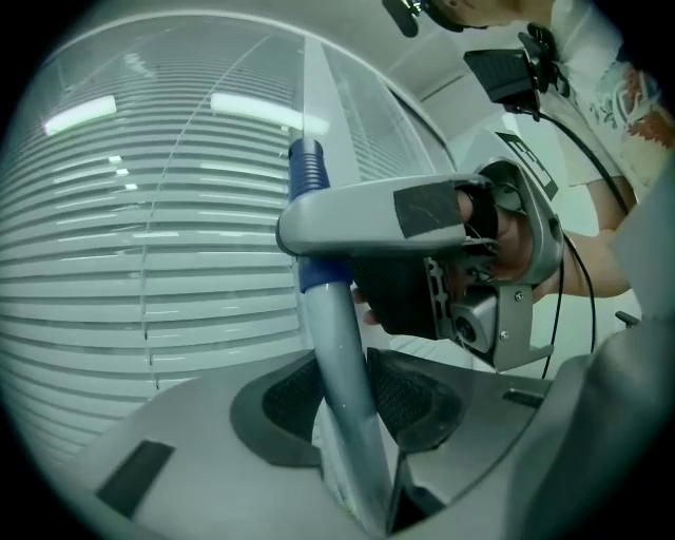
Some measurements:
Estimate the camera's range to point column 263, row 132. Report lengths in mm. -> about 181mm
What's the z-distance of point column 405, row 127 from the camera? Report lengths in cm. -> about 51.0cm
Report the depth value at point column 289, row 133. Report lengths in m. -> about 0.204m
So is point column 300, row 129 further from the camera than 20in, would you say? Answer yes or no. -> no
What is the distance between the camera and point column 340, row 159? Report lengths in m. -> about 0.220m
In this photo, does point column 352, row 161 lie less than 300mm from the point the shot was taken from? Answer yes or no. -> yes
